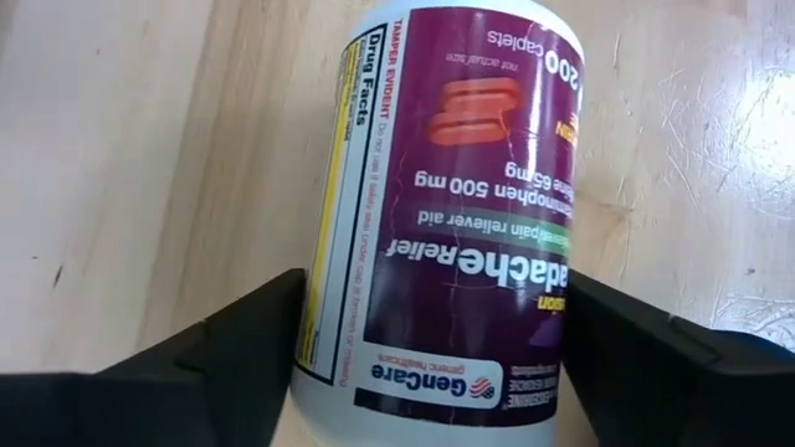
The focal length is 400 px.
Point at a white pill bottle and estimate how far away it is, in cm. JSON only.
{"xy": [429, 347], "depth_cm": 7.2}
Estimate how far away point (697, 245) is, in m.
0.156
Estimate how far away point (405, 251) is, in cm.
7.5
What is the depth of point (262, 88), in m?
0.158
